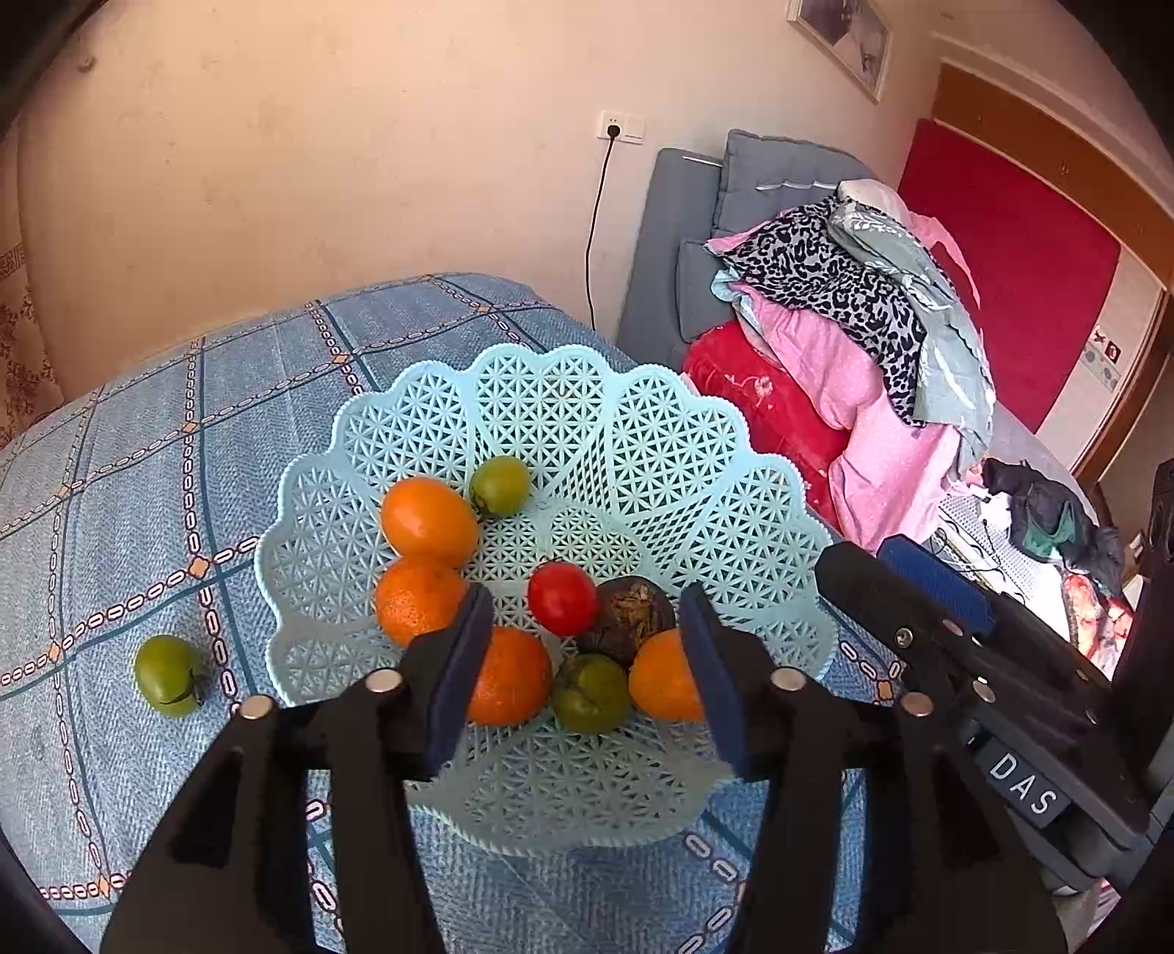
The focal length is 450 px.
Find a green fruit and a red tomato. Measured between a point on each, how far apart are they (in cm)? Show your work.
Green fruit: at (588, 700), depth ≈ 13.6 cm
Red tomato: at (560, 594), depth ≈ 14.2 cm
Difference across the image ≈ 3.7 cm
Depth difference = 14.2 - 13.6 = 0.6 cm
Total distance = √(difference across the image² + depth difference²) = √(3.7² + 0.6²) = 3.7 cm
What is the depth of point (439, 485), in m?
0.182
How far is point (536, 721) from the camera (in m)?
0.150
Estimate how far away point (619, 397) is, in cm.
23.1
